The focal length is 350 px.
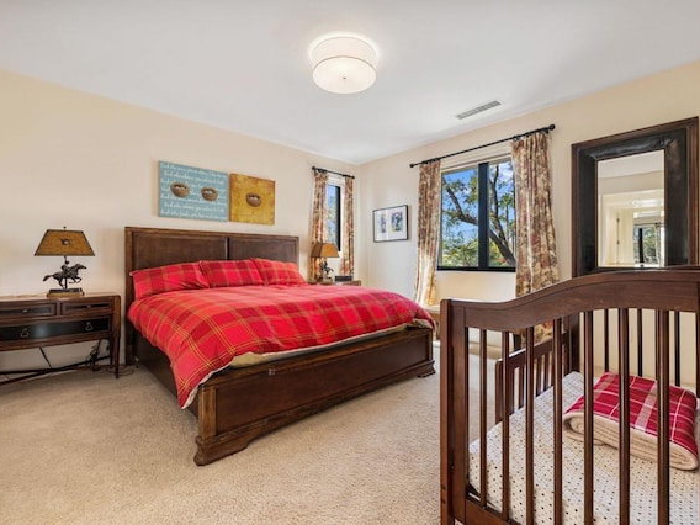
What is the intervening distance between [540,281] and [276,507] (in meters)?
3.01

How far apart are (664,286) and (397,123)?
357 centimetres

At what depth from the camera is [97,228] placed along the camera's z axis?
3315mm

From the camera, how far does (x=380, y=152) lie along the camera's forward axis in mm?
4945

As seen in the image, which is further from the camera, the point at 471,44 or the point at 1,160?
the point at 1,160

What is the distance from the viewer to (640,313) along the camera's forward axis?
1.20 m

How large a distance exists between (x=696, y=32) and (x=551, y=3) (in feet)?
3.84

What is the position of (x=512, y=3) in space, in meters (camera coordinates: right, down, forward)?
(0.97, -1.56, 2.05)

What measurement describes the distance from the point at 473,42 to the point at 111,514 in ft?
10.9

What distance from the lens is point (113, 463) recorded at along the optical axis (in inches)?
69.6

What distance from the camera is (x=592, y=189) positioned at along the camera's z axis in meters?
3.16

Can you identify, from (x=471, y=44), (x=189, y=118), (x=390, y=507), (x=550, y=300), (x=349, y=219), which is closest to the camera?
(x=550, y=300)

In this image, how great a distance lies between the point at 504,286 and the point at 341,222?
8.20ft

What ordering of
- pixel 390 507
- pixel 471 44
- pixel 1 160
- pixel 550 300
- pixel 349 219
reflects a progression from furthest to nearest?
pixel 349 219, pixel 1 160, pixel 471 44, pixel 390 507, pixel 550 300

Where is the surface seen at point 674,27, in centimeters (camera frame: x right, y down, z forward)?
(216, -156, 225)

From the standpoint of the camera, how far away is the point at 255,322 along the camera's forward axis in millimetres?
2005

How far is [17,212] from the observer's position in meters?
2.94

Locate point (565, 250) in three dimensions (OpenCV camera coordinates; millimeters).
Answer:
(2100, -113, 3321)

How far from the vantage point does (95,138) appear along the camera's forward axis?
3.28m

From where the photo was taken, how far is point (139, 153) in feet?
11.6

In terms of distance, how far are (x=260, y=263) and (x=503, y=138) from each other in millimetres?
3061

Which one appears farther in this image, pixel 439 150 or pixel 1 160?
pixel 439 150

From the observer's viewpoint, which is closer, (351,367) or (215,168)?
(351,367)
